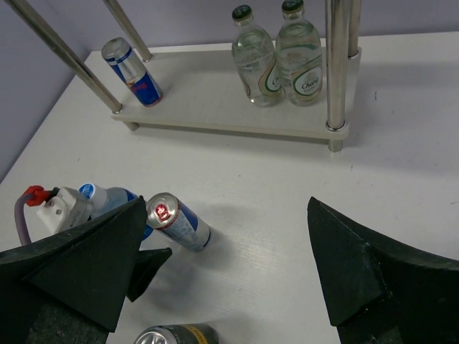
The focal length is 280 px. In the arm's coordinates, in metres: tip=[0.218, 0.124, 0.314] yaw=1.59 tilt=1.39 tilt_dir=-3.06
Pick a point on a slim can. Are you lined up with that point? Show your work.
Slim can: at (193, 333)
Going straight down, the gripper lands at: (297, 283)
Offset right in the picture ≈ -0.117 m
Offset up in the picture ≈ -0.065 m
Picture right, in the arm's axes = (cos(yaw), sin(yaw)) = (cos(1.59), sin(1.59)) = (-0.019, 1.000)
Picture up, in the arm's axes = (-sin(yaw), cos(yaw)) = (-1.000, -0.019)
Move = offset right × picture right + offset up × picture up = -0.117 × (-0.019, 1.000) + (-0.065) × (-1.000, -0.019) = (0.067, -0.116) m
New position = tip + move = (0.218, 0.124) + (0.067, -0.116) = (0.285, 0.008) m
Distance to move = √(0.067² + (-0.116)²) = 0.134 m
Lined up (within 0.02 m)? 0.134 ≥ 0.02, so no
